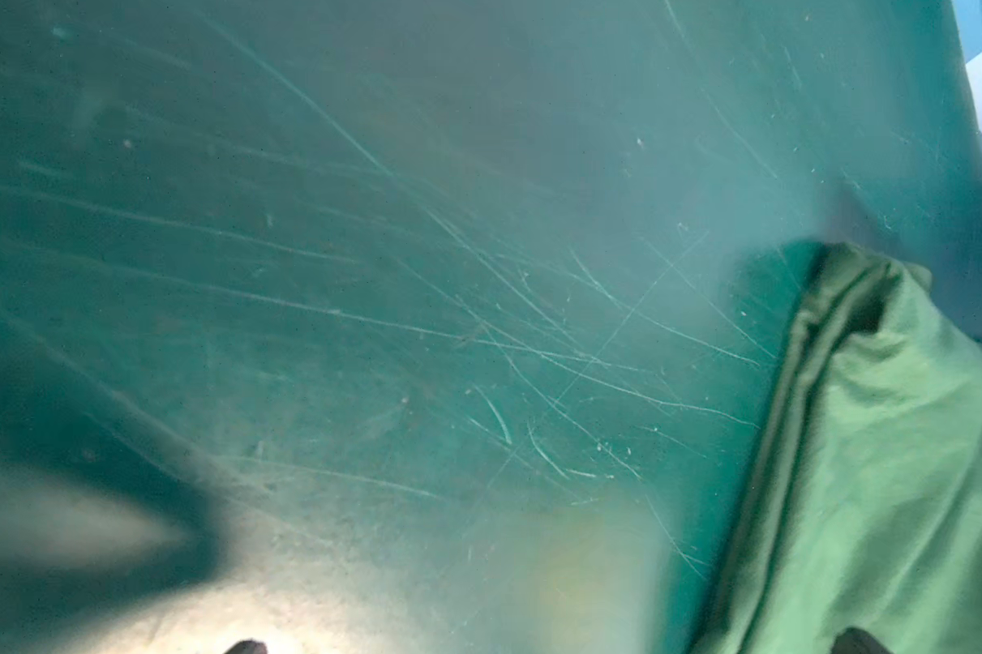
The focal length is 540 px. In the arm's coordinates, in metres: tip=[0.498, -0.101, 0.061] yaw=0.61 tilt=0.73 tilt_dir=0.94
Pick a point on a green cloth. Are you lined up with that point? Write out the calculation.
Green cloth: at (977, 510)
Spot straight below the gripper: (413, 514)
Error right in the image ≈ 0.263 m
Error up in the image ≈ -0.076 m
Image right, in the arm's axes = (cos(yaw), sin(yaw)) = (cos(0.61), sin(0.61)) = (0.820, 0.573)
Image up, in the arm's axes = (-sin(yaw), cos(yaw)) = (-0.573, 0.820)
Move = error right · image right + error up · image up = 0.263 · (0.820, 0.573) + (-0.076) · (-0.573, 0.820) = (0.259, 0.088) m
Target = tip + move = (0.498, -0.101) + (0.259, 0.088) = (0.757, -0.013) m
Length of the move = √(0.259² + 0.088²) = 0.274 m
Lined up (within 0.02 m)? 0.274 ≥ 0.02, so no
